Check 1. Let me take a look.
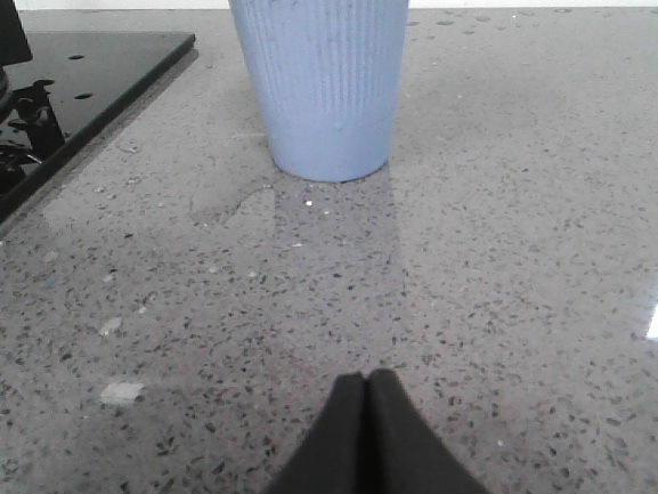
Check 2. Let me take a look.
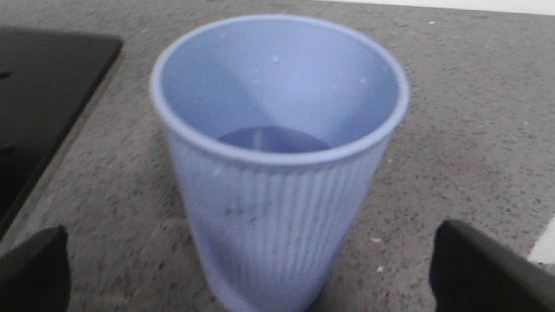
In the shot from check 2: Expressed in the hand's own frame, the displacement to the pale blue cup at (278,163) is one centimetre to the right, two centimetres up and two centimetres forward.
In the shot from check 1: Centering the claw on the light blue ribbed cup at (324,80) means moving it two centimetres to the left and six centimetres up.
